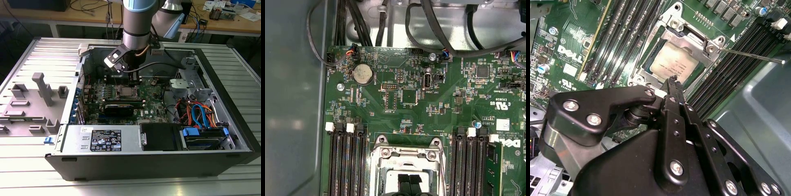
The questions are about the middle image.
What's the camera's distance to the spot at pixel 441,66? Reply in plain English.
=> It's roughly 19.6 cm from the lens.
Can you tell how far the spot at pixel 351,125 is from the camera? Reply in plain English.
=> 17.8 cm, roughly.
depth of the cpu cover near 404,152
Reply in plain English.
=> The depth is 18.8 cm.
I'm trying to figure out if the spot at pixel 365,92 or the grey side wall near 280,104 is closer to the camera. Which? Reply in plain English.
=> The grey side wall near 280,104 is in front.
